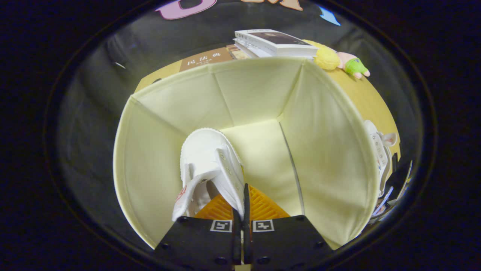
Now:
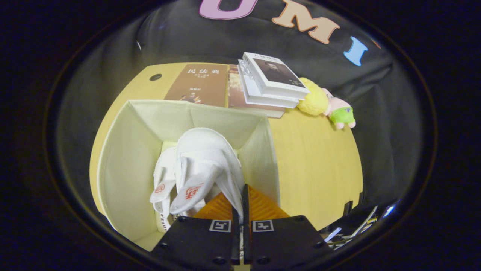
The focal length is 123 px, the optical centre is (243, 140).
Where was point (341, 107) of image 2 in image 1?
[350, 59]
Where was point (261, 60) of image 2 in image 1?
[256, 33]
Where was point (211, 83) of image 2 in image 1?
hidden
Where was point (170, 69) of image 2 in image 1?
[168, 70]
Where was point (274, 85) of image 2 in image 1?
[284, 46]
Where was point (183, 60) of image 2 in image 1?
[177, 59]
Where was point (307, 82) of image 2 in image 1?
[310, 42]
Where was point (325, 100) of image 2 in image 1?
[334, 54]
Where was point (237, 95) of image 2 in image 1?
hidden
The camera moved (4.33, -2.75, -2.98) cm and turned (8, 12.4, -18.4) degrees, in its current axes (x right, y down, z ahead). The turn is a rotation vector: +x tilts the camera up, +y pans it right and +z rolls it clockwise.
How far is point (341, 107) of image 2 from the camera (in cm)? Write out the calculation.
Match in image 1: (350, 59)
Lens distortion: too large to triangulate
Estimated depth ≈ 40.8 cm
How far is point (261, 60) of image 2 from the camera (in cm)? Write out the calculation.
Match in image 1: (256, 33)
Lens distortion: too large to triangulate
Estimated depth ≈ 37.0 cm
